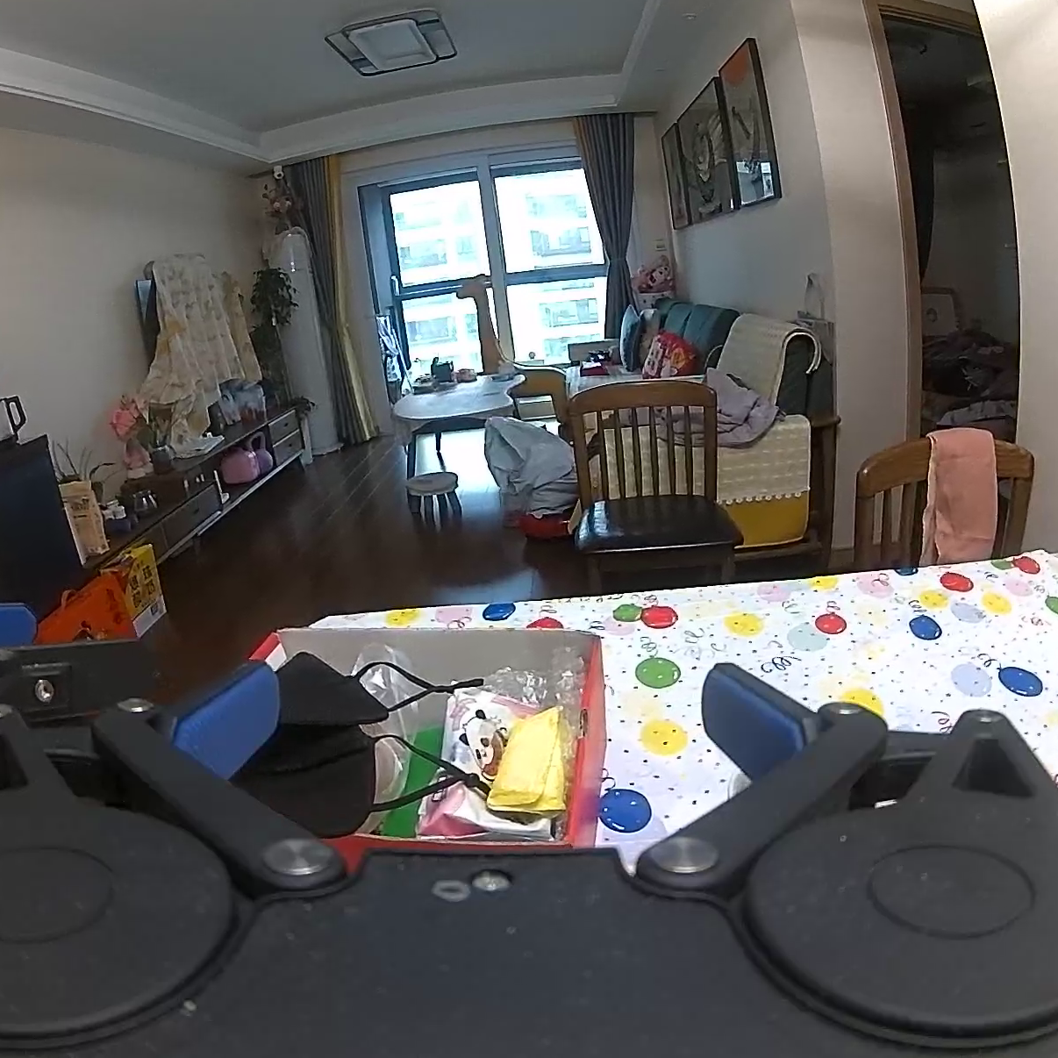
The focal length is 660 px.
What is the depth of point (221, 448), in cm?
335.8
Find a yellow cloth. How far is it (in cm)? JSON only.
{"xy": [529, 782], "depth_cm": 34.1}
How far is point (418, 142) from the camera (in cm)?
423.0
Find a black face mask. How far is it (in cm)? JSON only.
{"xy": [314, 770], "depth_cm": 34.8}
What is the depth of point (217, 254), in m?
3.748
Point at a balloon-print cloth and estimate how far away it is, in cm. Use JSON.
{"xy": [1011, 636], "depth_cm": 50.2}
